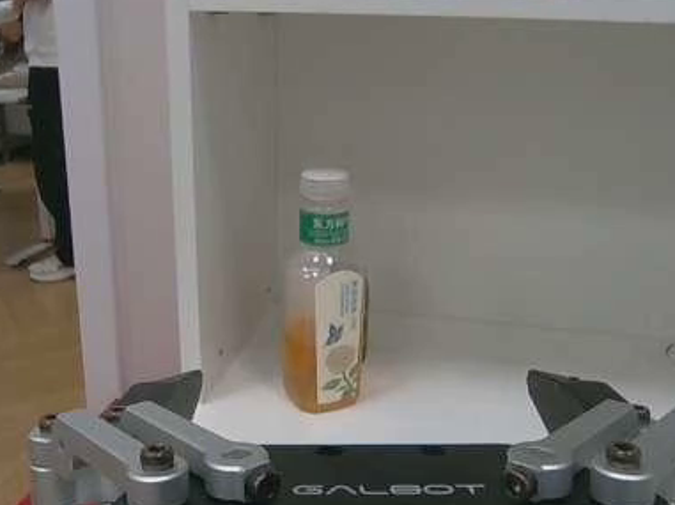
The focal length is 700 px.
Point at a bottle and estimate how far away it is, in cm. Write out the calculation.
Pixel: (325, 289)
Edge pixels: (325, 169), (325, 411)
Span in pixels = 411 - 169 = 242 px
Actual span ≈ 20.7 cm
Depth = focal length × actual span / span in pixels = 700 × 20.7 / 242 = 59.9 cm
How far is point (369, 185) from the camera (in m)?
0.766
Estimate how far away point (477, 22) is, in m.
0.694
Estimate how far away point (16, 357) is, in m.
2.254
